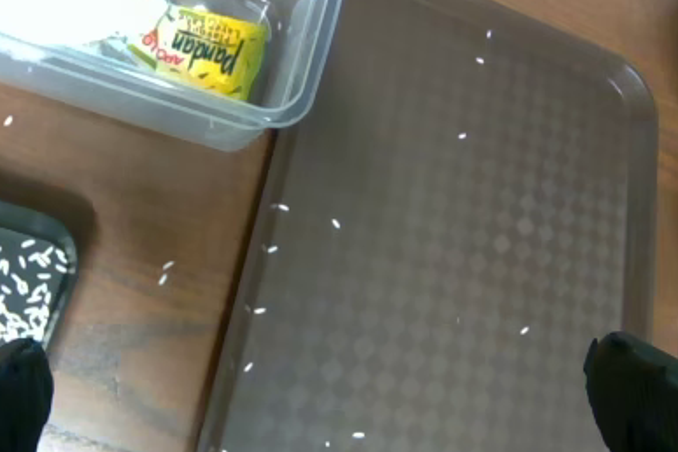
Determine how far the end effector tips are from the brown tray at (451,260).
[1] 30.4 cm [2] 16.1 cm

1

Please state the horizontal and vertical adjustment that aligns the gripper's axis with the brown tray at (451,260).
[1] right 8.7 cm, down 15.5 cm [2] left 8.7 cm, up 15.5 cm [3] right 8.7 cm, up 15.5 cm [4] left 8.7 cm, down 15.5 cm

1

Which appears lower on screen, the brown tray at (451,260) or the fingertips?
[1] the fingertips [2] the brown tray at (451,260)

1

